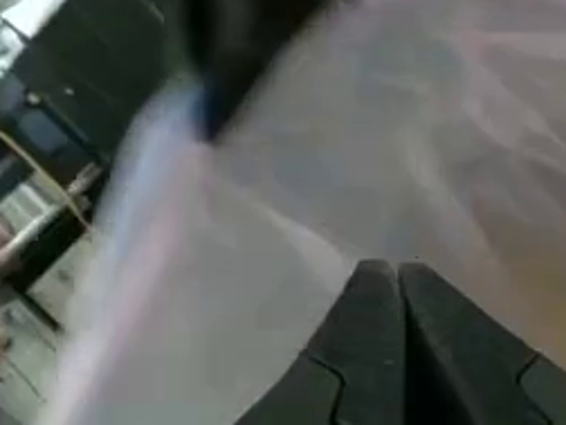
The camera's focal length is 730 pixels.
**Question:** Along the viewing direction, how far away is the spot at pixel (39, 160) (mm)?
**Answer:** 2824 millimetres

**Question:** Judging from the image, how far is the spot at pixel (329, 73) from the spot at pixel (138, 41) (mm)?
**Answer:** 3581 millimetres

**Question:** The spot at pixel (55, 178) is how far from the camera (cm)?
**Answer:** 286.3 centimetres

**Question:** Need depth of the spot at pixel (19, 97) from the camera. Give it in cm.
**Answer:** 278.7 centimetres

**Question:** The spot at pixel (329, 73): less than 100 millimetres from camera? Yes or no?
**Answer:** No

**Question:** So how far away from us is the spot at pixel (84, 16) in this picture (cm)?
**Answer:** 365.2 centimetres

